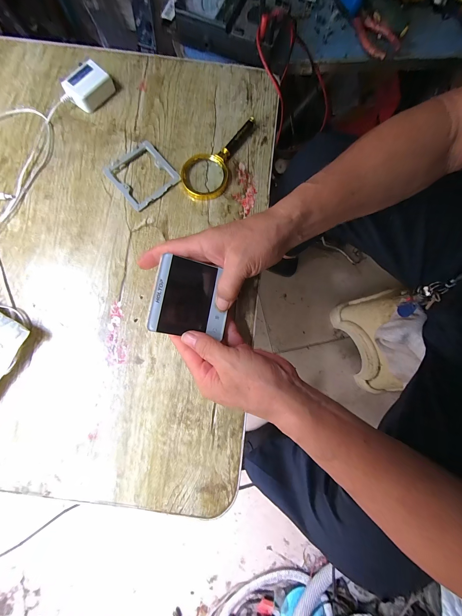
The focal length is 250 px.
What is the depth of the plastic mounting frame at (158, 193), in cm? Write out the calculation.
Edge pixels: (125, 154), (161, 197)
Physical size ~ 8.3 cm
Apparent size = sqrt((161 - 125)**2 + (197 - 154)**2) = 56 px
Distance from the camera = focal length * physical size / apparent size = 250 * 8.3 / 56 = 37.1 cm
